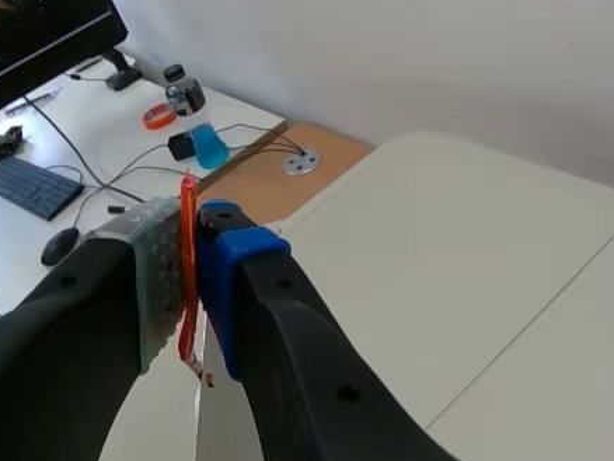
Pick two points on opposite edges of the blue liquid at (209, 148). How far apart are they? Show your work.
Real span ≈ 9.3 cm
Opposite edges: (198, 126), (218, 166)
Span in the image = √((218 - 198)² + (166 - 126)²) = 45 px
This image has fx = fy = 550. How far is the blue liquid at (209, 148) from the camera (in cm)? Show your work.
Distance = focal length × real span / span in the image = 550 × 9.3 / 45 = 113.7 cm
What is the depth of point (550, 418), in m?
0.379
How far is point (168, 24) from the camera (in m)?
1.439
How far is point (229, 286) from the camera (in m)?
0.104
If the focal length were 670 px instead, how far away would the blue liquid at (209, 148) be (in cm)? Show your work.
Distance = focal length × real span / span in the image = 670 × 9.3 / 45 = 138.5 cm
